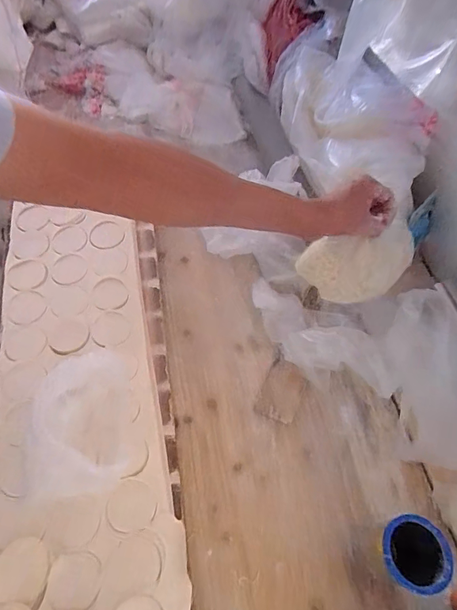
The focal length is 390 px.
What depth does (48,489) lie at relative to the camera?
0.526m

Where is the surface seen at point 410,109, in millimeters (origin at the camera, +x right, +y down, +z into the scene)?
(314, -337, 672)

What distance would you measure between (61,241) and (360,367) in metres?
0.606

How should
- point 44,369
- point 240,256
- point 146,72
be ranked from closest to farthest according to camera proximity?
point 44,369, point 240,256, point 146,72

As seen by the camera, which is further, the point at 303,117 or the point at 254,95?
the point at 254,95

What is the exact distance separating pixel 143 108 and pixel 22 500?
0.974m

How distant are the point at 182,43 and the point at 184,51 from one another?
0.037m

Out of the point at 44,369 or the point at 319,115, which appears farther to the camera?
the point at 319,115

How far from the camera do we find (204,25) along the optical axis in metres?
1.042

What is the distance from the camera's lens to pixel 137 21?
1.142 metres

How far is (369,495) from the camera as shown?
1.862 feet

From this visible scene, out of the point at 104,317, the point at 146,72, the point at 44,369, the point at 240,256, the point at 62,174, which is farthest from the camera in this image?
the point at 146,72

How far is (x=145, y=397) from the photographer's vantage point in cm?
60.1

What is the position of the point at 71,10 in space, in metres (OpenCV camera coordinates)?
(-0.514, -0.962, 1.275)

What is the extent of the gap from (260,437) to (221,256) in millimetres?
354

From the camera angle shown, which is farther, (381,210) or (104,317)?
(104,317)

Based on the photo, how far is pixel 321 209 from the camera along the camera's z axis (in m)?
0.495

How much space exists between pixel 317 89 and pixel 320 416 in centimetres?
64.9

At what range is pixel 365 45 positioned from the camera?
2.006 ft

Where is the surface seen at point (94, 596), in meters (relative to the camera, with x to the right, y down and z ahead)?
(-0.162, 0.352, 0.470)

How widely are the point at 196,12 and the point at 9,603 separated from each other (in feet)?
4.190

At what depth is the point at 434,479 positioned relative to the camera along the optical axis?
0.567 meters

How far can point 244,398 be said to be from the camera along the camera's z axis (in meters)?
0.643
